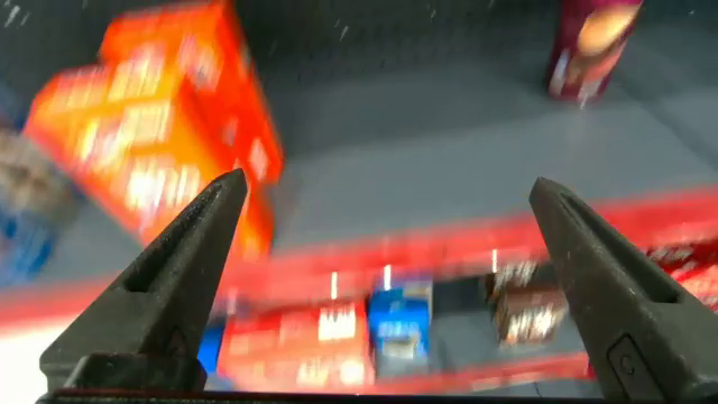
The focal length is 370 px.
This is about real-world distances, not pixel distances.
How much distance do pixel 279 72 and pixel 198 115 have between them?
0.247 metres

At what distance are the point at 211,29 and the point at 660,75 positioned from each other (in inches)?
19.27

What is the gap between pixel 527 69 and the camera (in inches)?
18.64

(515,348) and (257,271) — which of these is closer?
(257,271)

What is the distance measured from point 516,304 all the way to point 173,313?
57.5 centimetres

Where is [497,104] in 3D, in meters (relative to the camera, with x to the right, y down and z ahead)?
(0.169, -0.122, 0.438)

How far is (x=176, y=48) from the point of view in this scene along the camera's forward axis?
32.3cm

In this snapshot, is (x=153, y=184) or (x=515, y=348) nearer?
(x=153, y=184)

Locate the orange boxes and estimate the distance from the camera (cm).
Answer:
(168,134), 26.9 cm

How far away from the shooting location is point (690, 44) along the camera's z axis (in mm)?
448

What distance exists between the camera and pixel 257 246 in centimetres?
33.9

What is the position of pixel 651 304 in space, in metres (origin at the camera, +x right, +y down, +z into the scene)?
(0.061, 0.020, 0.075)

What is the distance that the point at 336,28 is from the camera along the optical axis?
1.498 ft

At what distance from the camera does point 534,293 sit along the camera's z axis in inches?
22.01

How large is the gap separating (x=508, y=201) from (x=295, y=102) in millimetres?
305

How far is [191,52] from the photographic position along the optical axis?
32.0 cm

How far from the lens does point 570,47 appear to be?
397 millimetres
